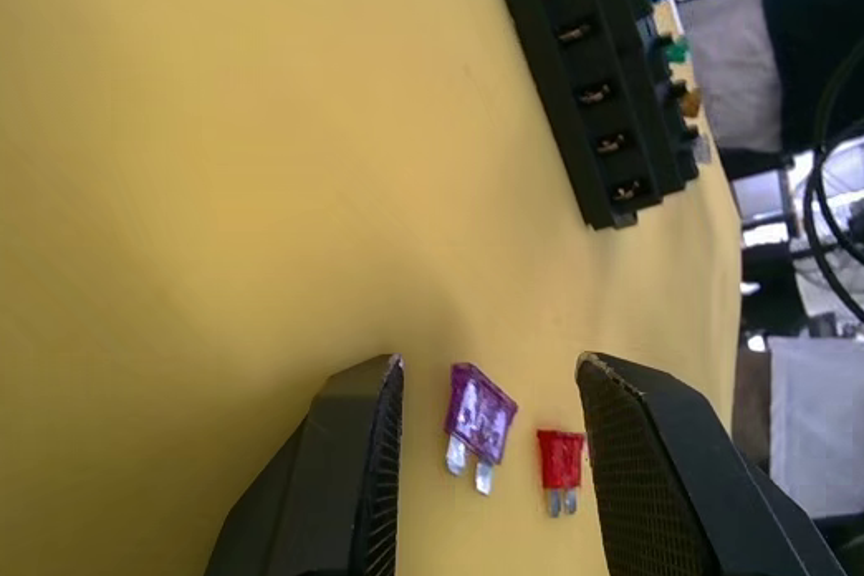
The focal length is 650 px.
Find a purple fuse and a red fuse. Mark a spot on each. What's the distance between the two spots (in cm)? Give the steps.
Purple fuse: at (482, 412), depth ~ 11.8 cm
Red fuse: at (563, 449), depth ~ 14.4 cm
Offset in the image plane ~ 2.3 cm
Depth offset = 14.4 - 11.8 = 2.6 cm
Total distance = sqrt(offset in the image plane**2 + depth offset**2) = sqrt(2.3**2 + 2.6**2) = 3.5 cm
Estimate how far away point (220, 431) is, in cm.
7.4
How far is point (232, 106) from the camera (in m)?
0.09
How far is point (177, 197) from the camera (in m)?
0.08
